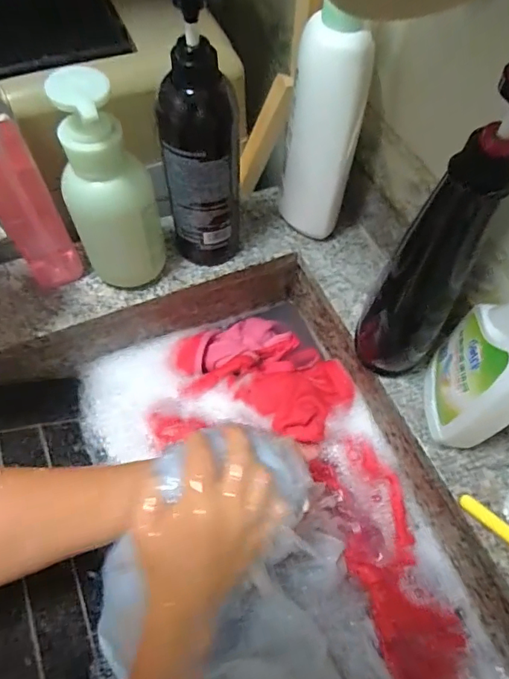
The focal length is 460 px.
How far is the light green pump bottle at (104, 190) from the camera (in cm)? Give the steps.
Opposite edges: (59, 69), (145, 284)
Real span ≈ 20.2 cm
Span in pixels = √((145 - 59)² + (284 - 69)²) = 232 px
Depth = focal length × real span / span in pixels = 460 × 20.2 / 232 = 40.1 cm
